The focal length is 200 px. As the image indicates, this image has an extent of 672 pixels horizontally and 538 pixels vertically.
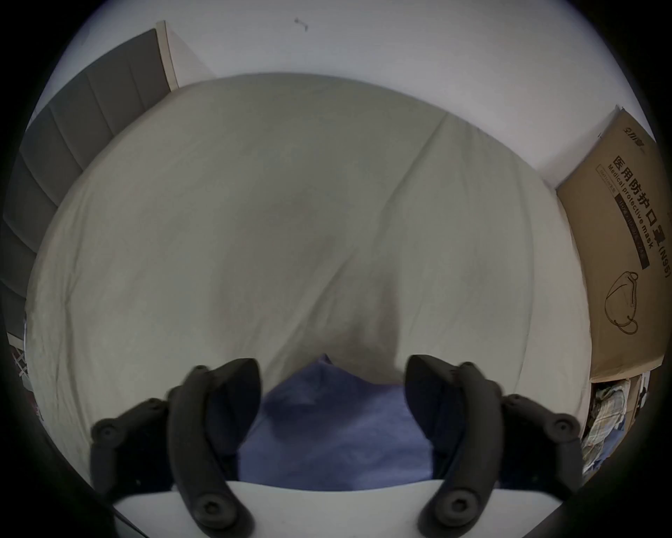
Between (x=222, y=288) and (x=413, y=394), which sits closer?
(x=413, y=394)

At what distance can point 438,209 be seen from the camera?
18.4cm

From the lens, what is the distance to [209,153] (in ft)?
0.62

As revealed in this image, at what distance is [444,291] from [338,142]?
0.667 feet

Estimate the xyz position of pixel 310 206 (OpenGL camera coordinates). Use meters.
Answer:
(-0.022, 0.054, -0.165)

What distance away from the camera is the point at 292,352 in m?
0.12

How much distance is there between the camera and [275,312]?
127mm

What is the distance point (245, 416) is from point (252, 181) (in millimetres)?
189

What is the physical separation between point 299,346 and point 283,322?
0.76 inches

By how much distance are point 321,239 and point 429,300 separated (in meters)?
0.10

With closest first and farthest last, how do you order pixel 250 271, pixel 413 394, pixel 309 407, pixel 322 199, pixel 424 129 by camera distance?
1. pixel 413 394
2. pixel 309 407
3. pixel 250 271
4. pixel 322 199
5. pixel 424 129

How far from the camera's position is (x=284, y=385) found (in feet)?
0.37

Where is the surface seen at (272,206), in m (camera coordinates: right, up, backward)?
(-0.055, 0.054, -0.162)

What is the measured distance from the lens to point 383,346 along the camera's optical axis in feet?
0.41

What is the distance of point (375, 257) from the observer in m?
0.15

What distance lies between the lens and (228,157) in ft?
0.61

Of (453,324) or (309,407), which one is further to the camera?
(453,324)

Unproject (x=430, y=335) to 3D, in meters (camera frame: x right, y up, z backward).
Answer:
(0.070, -0.048, -0.132)

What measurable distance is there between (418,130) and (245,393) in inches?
15.23

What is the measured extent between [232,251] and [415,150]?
0.840ft

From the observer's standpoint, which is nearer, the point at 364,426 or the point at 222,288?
the point at 364,426

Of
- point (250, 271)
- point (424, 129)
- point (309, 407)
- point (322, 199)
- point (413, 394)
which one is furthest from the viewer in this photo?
point (424, 129)

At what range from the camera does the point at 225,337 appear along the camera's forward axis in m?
0.12
